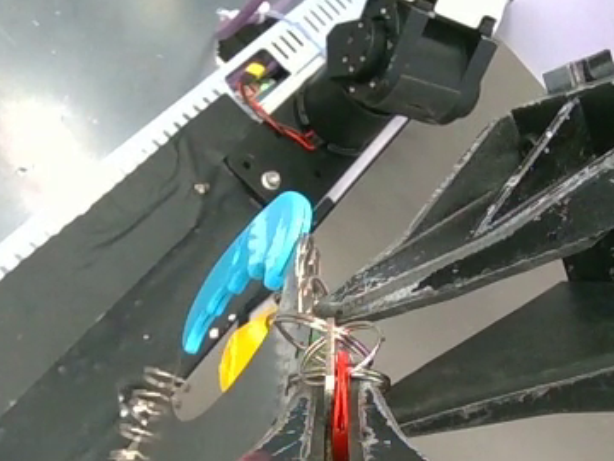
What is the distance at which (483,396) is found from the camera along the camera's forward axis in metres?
0.14

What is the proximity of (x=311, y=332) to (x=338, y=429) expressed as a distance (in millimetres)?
39

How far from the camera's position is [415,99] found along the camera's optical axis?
0.42 metres

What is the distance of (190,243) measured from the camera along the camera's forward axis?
0.44 metres

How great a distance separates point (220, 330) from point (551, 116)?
298mm

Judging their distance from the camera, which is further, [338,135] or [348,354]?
[338,135]

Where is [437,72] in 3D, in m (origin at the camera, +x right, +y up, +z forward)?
(0.080, 0.096, 0.416)

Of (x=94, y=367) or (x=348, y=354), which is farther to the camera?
(x=94, y=367)

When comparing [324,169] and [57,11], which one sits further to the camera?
[324,169]

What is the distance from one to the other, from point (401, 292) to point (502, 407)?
3.3cm

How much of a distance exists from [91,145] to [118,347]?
0.428ft

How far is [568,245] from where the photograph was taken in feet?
0.42

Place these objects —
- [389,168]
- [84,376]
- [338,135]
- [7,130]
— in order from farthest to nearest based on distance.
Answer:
1. [389,168]
2. [338,135]
3. [7,130]
4. [84,376]

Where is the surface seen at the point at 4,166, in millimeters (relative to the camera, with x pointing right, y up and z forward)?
(-176, 36, 410)

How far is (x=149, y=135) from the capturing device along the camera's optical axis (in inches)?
18.13

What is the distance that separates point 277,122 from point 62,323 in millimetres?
212

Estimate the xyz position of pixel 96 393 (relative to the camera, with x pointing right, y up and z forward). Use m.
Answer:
(-0.120, -0.093, 0.382)

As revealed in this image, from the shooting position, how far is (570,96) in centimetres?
16.2

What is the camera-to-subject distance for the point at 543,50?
728 mm

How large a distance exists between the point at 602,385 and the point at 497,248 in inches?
1.44

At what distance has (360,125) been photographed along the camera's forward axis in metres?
0.49

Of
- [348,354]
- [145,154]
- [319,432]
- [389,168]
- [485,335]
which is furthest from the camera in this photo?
[389,168]

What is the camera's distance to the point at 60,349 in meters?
0.38
